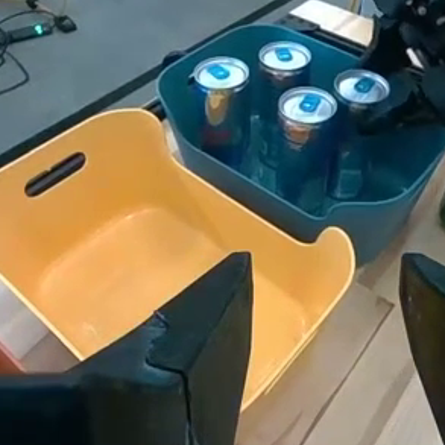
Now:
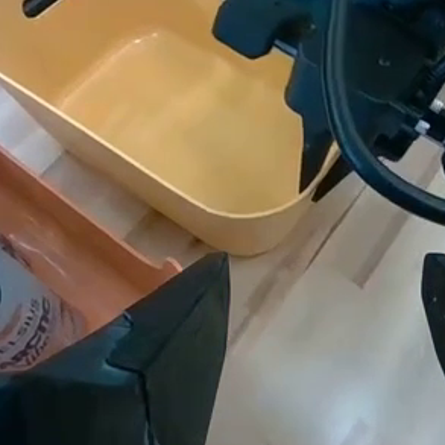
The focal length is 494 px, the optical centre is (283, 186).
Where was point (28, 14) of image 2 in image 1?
[29, 194]
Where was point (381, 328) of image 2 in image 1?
out of view
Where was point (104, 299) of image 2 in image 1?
out of view
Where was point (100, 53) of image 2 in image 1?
[99, 228]
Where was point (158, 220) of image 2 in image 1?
hidden
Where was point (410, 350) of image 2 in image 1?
out of view
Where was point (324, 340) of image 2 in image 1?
out of view
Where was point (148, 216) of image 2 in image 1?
hidden
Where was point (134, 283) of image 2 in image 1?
out of view
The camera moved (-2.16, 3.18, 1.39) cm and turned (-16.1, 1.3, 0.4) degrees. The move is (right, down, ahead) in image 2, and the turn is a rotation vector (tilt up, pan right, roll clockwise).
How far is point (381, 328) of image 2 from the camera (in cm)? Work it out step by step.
Match in image 1: out of view, so can't triangulate
Estimated depth ≈ 36.8 cm
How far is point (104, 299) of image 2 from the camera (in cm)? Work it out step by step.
Match in image 1: out of view, so can't triangulate
Estimated depth ≈ 36.1 cm
